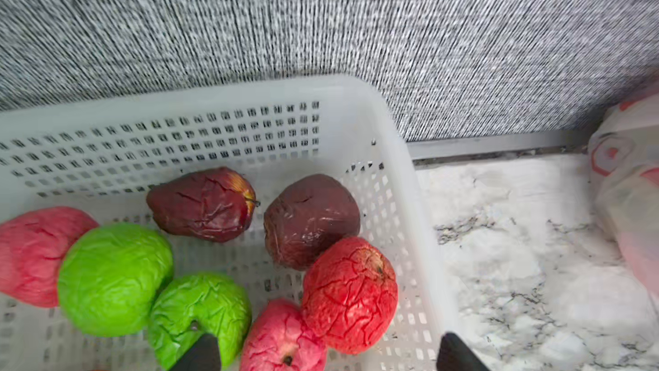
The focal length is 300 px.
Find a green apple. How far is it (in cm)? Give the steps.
Position in the image: (203, 303)
Edge pixels: (149, 322), (251, 318)
Apparent span = √((251 - 149)² + (322 - 318)²) = 102 px
Real span ≈ 6.5 cm
Depth = focal length × real span / apparent span = 300 × 6.5 / 102 = 19.1 cm
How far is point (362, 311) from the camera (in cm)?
18.6
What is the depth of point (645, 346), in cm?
28.6
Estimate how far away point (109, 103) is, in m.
0.217
